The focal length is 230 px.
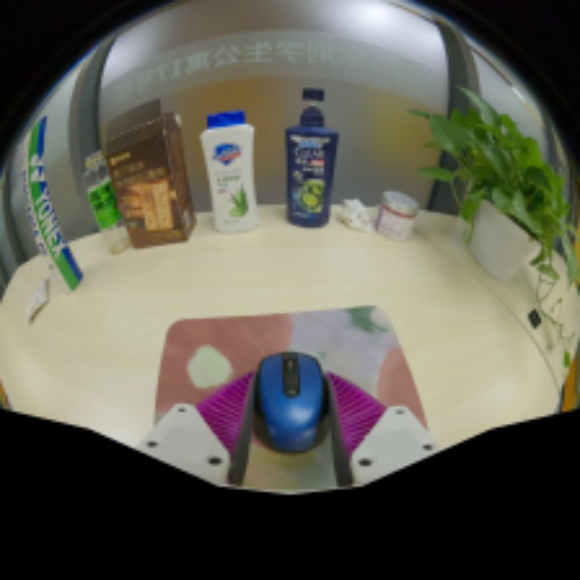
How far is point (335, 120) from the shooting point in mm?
390

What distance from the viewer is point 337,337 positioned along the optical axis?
231mm

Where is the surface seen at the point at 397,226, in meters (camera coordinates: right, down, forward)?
(0.182, -0.107, 0.346)

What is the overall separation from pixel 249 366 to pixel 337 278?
0.531ft

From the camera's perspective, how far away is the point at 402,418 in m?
0.086

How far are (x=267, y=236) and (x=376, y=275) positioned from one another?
0.181m

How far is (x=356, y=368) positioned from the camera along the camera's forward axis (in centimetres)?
20.6

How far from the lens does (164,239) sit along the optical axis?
1.119 feet

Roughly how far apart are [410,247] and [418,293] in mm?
116

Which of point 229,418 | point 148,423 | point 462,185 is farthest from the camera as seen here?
point 462,185

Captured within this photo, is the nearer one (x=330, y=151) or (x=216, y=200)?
(x=330, y=151)

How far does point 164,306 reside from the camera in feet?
0.844

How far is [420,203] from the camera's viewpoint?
0.548 metres

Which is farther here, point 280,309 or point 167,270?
point 167,270

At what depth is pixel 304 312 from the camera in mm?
254

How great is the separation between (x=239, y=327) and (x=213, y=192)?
0.215 meters

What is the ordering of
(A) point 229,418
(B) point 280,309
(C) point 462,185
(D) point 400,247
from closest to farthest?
(A) point 229,418 → (B) point 280,309 → (D) point 400,247 → (C) point 462,185

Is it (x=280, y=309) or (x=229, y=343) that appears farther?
(x=280, y=309)

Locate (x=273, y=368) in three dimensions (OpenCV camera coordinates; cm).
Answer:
(-1.2, 5.5, 15.0)

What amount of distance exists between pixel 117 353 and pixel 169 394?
98mm

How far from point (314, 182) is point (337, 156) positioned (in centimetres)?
21.9

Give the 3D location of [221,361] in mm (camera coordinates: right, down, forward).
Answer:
(-68, 71, 209)

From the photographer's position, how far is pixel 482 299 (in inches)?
10.72
